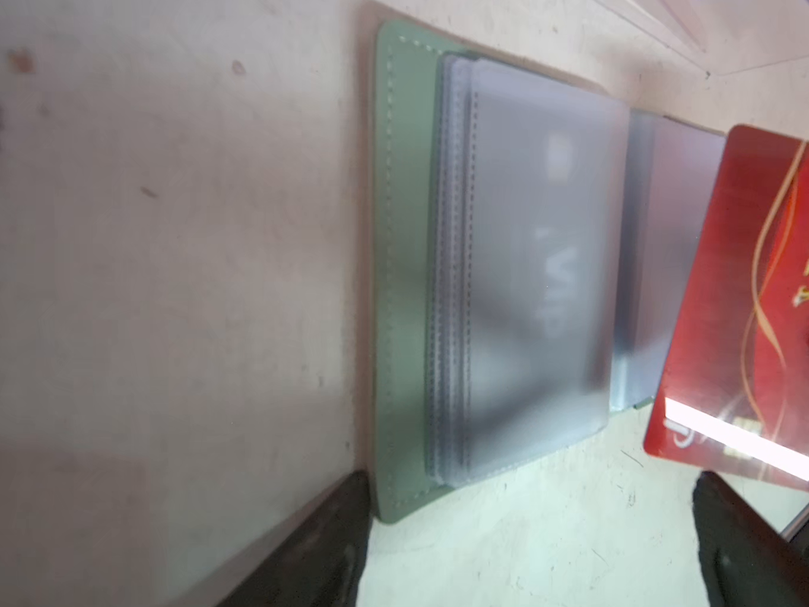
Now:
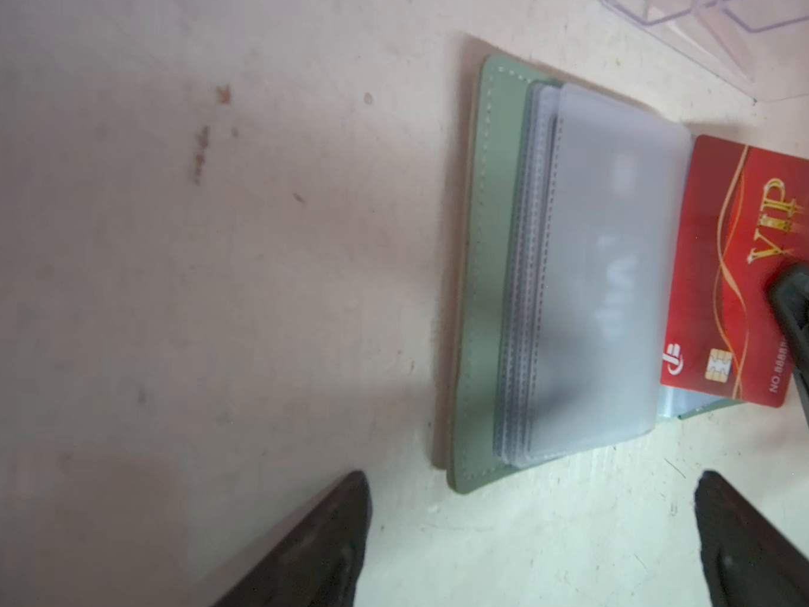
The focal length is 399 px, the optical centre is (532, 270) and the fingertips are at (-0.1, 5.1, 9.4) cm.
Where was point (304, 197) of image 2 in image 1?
[156, 191]
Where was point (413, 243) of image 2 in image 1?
[312, 240]
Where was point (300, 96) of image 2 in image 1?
[140, 64]
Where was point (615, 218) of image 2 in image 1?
[550, 207]
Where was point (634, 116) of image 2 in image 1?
[566, 93]
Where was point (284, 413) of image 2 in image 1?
[155, 449]
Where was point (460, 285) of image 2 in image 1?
[371, 291]
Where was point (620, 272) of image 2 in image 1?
[560, 267]
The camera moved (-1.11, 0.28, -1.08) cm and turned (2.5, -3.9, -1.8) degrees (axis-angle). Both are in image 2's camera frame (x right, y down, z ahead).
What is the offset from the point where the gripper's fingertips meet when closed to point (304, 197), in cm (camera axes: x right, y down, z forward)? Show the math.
In image 1: (156, 191)
Lens distortion: small
Corrected for the turn = (156, 191) rotated by (-2.5, 3.9, 1.8) degrees = (209, 202)
Parallax in x = 209 − 304 = -95 px
Pixels from centre = 209 − 532 = -323 px
Depth = (focal length × move right − pixels from centre × move ahead) ÷ parallax = (399 × (-1.11) − (-323) × (-1.08)) ÷ (-95) = (-442.89 − 348.84) ÷ (-95) = -791.73 ÷ (-95) = 8.3 cm
Right of the camera = (x − centre x) × depth ÷ focal length = (304 − 532) × 8.3 ÷ 399 = -4.7 cm
Down from the camera = (y − centre y) × depth ÷ focal length = (197 − 270) × 8.3 ÷ 399 = -1.5 cm
Offset = (right, down, depth) − fingertips = (-4.7, -1.5, 8.3) − (-0.1, 5.1, 9.4) = (-4.6, -6.6, -1.1) cm
Between the fingers? no
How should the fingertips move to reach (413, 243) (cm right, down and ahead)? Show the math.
In image 1: (312, 240)
Lens distortion: small
Corrected for the turn = (312, 240) rotated by (-2.5, 3.9, 1.8) degrees = (347, 252)
Parallax in x = 347 − 413 = -66 px
Pixels from centre = 347 − 532 = -185 px
Depth = (focal length × move right − pixels from centre × move ahead) ÷ parallax = (399 × (-1.11) − (-185) × (-1.08)) ÷ (-66) = (-442.89 − 199.8) ÷ (-66) = -642.69 ÷ (-66) = 9.7 cm
Right of the camera = (x − centre x) × depth ÷ focal length = (413 − 532) × 9.7 ÷ 399 = -2.9 cm
Down from the camera = (y − centre y) × depth ÷ focal length = (243 − 270) × 9.7 ÷ 399 = -0.7 cm
Offset = (right, down, depth) − fingertips = (-2.9, -0.7, 9.7) − (-0.1, 5.1, 9.4) = (-2.8, -5.8, 0.3) cm
Between the fingers? no
